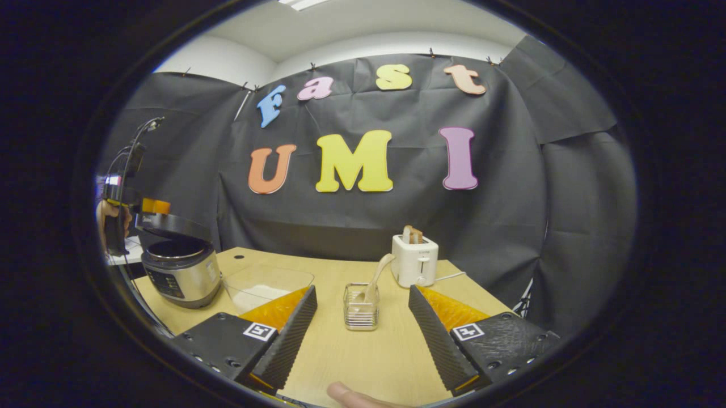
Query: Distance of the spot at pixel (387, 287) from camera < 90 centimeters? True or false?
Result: true
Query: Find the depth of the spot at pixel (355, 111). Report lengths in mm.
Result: The camera is 794 millimeters from the spot at pixel (355, 111).
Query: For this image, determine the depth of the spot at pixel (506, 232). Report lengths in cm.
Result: That's 63.0 centimeters.
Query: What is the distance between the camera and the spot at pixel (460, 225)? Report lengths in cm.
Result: The depth is 71.1 centimeters.
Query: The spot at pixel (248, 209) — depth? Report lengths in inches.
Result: Roughly 36.3 inches from the viewpoint.
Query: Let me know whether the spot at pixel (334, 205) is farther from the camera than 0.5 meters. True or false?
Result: true
